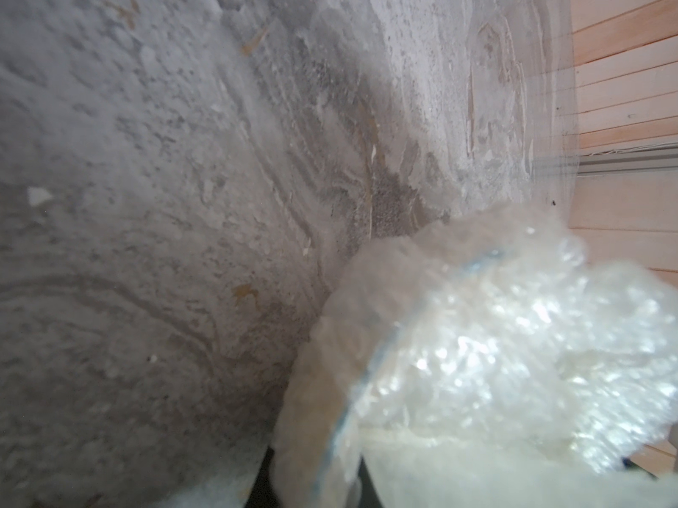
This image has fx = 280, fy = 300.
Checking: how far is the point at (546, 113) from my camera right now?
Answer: 364 millimetres.
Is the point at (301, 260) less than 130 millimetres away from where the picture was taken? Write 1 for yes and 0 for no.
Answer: 1
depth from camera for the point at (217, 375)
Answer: 82 millimetres.
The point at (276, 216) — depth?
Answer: 92 millimetres.
